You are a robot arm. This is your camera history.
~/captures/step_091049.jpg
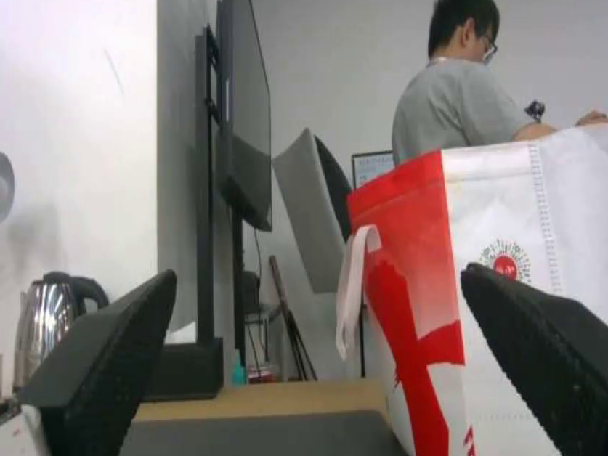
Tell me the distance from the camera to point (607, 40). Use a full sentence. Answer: Seen from the camera, point (607, 40) lies at a depth of 2.84 m.
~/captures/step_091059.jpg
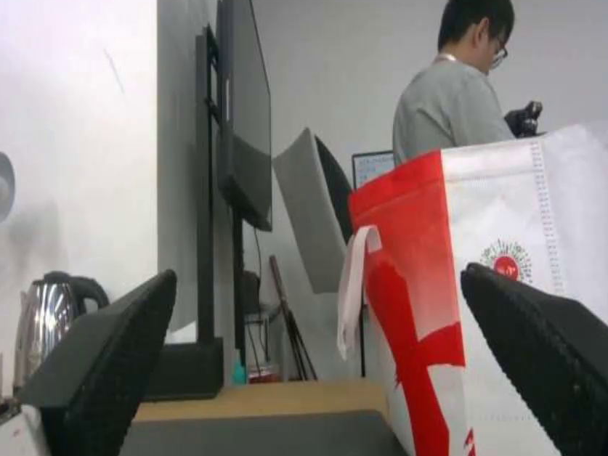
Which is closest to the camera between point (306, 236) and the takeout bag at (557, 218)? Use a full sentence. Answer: Between point (306, 236) and the takeout bag at (557, 218), the one that comes first in depth is the takeout bag at (557, 218).
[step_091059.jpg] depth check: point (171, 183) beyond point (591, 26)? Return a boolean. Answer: false
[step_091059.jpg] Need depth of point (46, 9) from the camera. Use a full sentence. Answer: Seen from the camera, point (46, 9) lies at a depth of 0.97 m.
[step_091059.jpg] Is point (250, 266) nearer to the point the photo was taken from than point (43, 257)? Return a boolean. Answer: false
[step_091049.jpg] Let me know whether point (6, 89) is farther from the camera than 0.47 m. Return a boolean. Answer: true
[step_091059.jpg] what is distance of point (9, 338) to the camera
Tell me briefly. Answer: The range from the camera to point (9, 338) is 0.91 m.
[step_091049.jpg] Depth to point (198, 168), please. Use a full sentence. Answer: Seen from the camera, point (198, 168) lies at a depth of 1.07 m.
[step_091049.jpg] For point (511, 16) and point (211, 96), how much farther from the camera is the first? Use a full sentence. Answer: Behind point (211, 96), at a greater camera distance, sits point (511, 16), by 1.84 m.
